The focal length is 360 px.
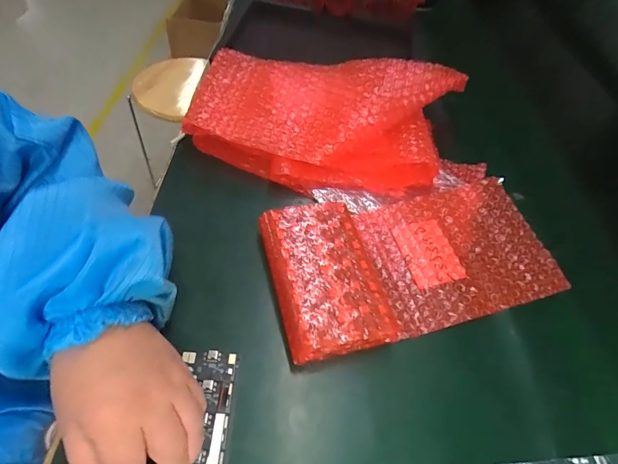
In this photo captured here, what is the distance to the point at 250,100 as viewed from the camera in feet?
1.424

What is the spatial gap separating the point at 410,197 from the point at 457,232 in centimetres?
6.3

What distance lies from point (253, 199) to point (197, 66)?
0.915 meters

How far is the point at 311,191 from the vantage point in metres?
0.403

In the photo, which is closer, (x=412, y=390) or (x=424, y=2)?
(x=412, y=390)

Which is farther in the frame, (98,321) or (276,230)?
(276,230)

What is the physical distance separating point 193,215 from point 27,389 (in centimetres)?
18.8

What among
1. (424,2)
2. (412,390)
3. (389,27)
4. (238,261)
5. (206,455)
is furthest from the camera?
(424,2)

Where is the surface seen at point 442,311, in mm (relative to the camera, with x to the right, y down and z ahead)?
(120, 72, 329)

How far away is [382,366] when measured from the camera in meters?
0.308

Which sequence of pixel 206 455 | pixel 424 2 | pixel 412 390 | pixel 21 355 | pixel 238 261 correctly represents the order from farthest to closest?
pixel 424 2 → pixel 238 261 → pixel 412 390 → pixel 206 455 → pixel 21 355

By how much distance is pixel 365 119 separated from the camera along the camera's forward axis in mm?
403

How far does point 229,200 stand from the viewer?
1.260ft

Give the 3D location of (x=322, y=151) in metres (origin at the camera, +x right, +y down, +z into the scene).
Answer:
(0.015, -0.088, 0.399)

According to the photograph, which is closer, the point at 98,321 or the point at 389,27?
the point at 98,321

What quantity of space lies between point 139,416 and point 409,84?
39.6 cm

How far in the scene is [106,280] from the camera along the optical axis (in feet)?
0.760

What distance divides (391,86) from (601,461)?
37.5 centimetres

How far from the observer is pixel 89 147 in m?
0.286

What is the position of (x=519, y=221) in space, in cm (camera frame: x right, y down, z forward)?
(22.2, -1.1, 38.5)

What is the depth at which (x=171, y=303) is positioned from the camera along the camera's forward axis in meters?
0.278

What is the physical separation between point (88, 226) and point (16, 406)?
0.412ft

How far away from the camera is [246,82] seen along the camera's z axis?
0.445 meters
